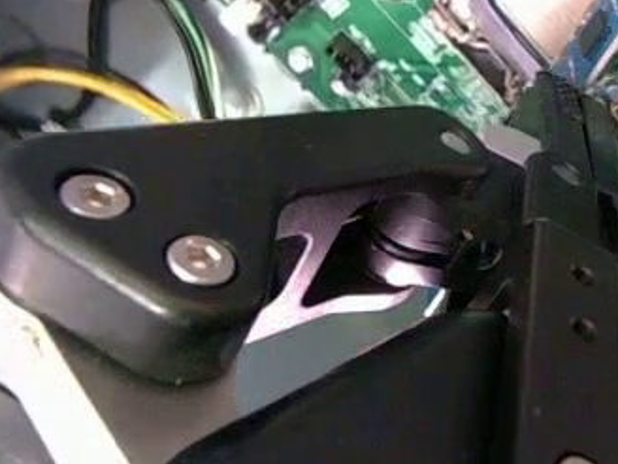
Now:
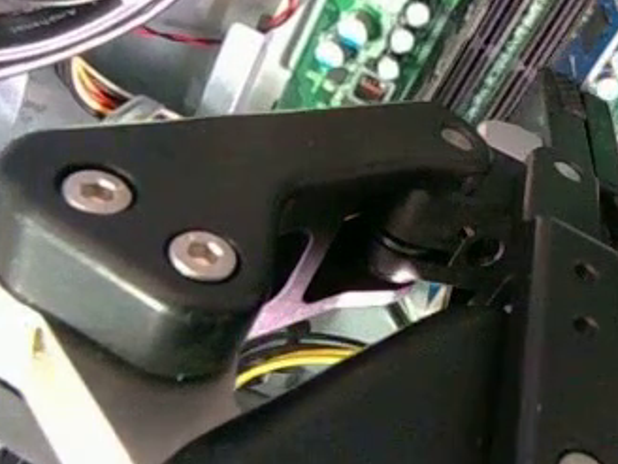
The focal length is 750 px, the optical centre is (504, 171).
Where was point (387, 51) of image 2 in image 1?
out of view
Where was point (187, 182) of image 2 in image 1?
on the gripper
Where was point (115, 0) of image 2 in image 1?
out of view
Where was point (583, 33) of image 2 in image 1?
out of view
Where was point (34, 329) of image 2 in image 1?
on the gripper
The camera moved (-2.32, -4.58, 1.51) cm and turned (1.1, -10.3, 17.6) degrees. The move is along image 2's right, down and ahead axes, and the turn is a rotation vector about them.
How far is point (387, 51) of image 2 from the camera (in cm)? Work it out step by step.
Same point in image 1: out of view, so can't triangulate
Depth by eye ≈ 20.3 cm
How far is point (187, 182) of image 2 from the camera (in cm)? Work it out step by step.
Same point in image 1: it moves with the camera, so can't triangulate
Depth by eye ≈ 8.2 cm
